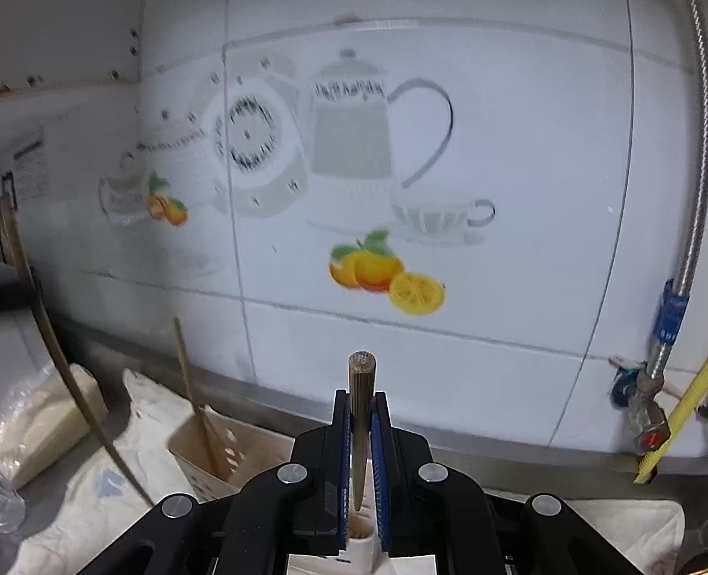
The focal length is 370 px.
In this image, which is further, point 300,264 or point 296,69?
point 300,264

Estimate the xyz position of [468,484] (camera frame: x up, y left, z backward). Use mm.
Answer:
(-44, -26, -71)

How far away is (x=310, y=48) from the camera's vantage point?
24.6cm

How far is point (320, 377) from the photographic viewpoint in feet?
1.22

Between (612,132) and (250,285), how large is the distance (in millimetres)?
342

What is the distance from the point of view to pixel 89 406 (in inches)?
17.70

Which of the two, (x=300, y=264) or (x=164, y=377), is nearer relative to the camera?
(x=300, y=264)

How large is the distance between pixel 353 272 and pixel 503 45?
0.714 ft

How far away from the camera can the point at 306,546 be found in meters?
0.06

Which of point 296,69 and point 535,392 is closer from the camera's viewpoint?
point 296,69

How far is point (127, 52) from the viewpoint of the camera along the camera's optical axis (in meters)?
0.27

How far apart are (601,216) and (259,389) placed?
38.0 centimetres

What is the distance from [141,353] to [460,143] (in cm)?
47.4

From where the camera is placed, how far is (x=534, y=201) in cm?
23.8

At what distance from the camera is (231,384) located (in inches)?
15.94

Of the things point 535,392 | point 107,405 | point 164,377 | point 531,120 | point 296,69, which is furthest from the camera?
point 107,405

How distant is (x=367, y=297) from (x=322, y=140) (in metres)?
0.14

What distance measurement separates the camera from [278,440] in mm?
299

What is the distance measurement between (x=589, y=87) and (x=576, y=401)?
0.863ft

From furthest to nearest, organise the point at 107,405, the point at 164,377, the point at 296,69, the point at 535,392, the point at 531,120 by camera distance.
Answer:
the point at 107,405, the point at 164,377, the point at 535,392, the point at 296,69, the point at 531,120

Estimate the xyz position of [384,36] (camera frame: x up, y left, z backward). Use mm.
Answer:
(185, -22, -225)

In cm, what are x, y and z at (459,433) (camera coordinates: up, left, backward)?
(-14.3, -10.5, -33.6)

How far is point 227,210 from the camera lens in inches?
12.98
